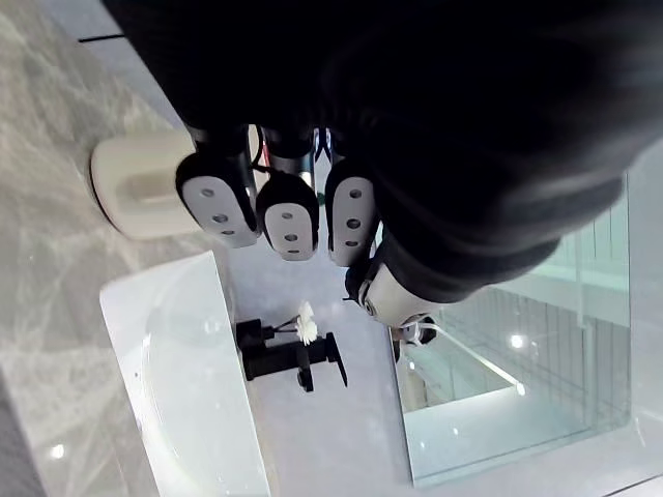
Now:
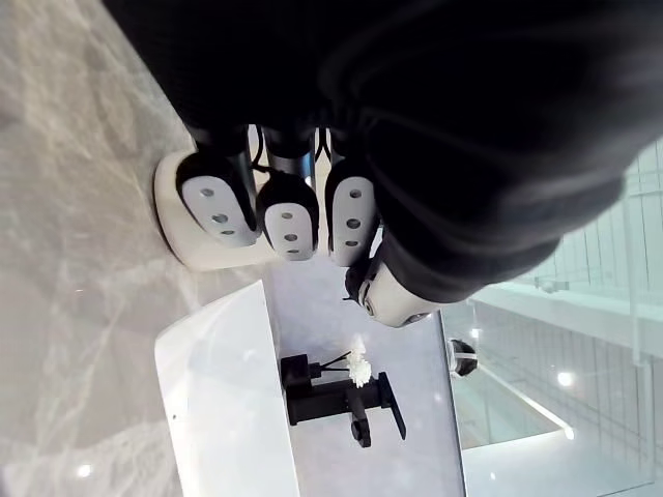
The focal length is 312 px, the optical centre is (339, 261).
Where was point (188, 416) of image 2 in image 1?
[149, 372]
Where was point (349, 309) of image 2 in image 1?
[300, 277]
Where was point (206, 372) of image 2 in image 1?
[167, 337]
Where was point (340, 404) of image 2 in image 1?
[290, 360]
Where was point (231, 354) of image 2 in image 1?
[190, 320]
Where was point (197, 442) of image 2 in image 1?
[161, 399]
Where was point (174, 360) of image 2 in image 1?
[134, 326]
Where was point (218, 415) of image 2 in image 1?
[180, 375]
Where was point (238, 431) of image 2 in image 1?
[200, 388]
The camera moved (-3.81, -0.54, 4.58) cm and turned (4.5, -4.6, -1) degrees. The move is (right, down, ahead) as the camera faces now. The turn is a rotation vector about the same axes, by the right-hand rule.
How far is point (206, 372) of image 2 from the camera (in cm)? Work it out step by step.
In image 1: (167, 337)
Lens distortion: small
Corrected for the turn = (167, 337) rotated by (-4.5, 4.6, 1) degrees = (194, 357)
Shift in y = 357 - 372 = -15 px
Pixels from centre = 357 - 261 = 96 px
Depth = (focal length * move down - pixels from centre * move ahead) / shift = (312 * (-0.54) - 96 * 4.58) / (-15) = (-168.48 - 439.68) / (-15) = -608.16 / (-15) = 40.5 cm
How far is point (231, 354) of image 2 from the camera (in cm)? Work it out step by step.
In image 1: (190, 320)
Lens distortion: small
Corrected for the turn = (190, 320) rotated by (-4.5, 4.6, 1) degrees = (216, 341)
Shift in x = 216 - 231 = -15 px
Pixels from centre = 216 - 339 = -123 px
Depth = (focal length * move right - pixels from centre * move ahead) / shift = (312 * (-3.81) - (-123) * 4.58) / (-15) = (-1188.72 - (-563.34)) / (-15) = -625.38 / (-15) = 41.7 cm
